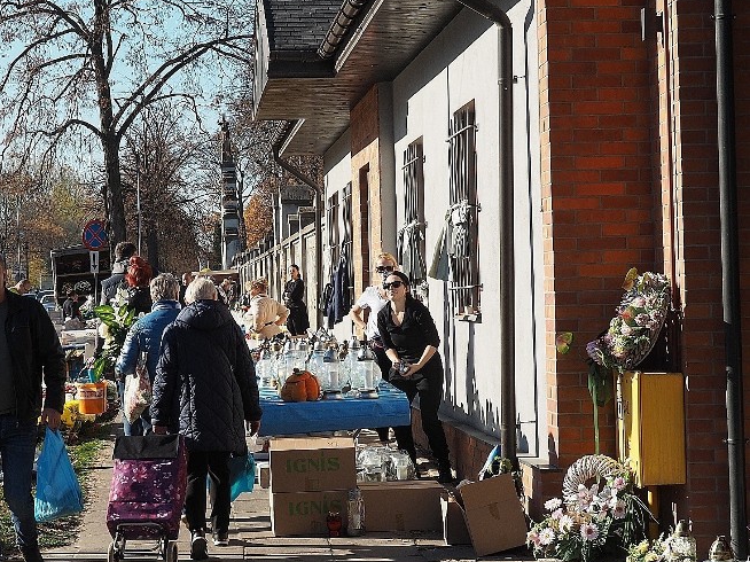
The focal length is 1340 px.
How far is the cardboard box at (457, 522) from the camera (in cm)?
834.4
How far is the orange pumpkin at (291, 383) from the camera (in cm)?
931.2
